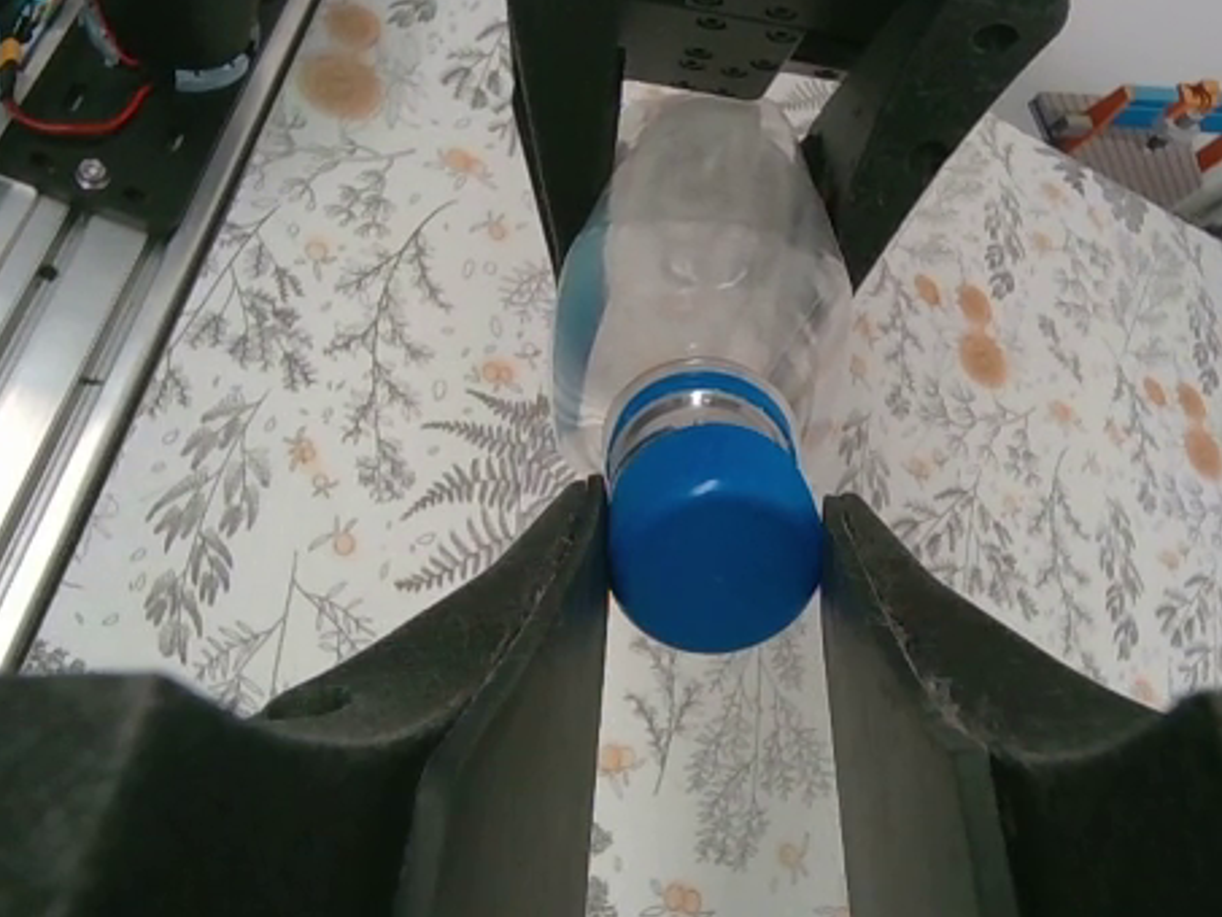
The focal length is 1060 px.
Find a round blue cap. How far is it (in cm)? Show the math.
Pixel: (710, 524)
Edges: (714, 424), (714, 651)
Apparent size = 651 − 424 = 227 px
Physical size ≈ 3.1 cm
Depth = focal length × physical size / apparent size = 1060 × 3.1 / 227 = 14.5 cm
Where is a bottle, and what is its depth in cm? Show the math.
Pixel: (705, 289)
Edges: (554, 360), (828, 387)
Apparent size = √((828 − 554)² + (387 − 360)²) = 275 px
Physical size ≈ 4.9 cm
Depth = focal length × physical size / apparent size = 1060 × 4.9 / 275 = 18.9 cm
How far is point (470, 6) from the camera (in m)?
0.585
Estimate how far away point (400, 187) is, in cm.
51.3
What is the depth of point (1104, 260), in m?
0.794
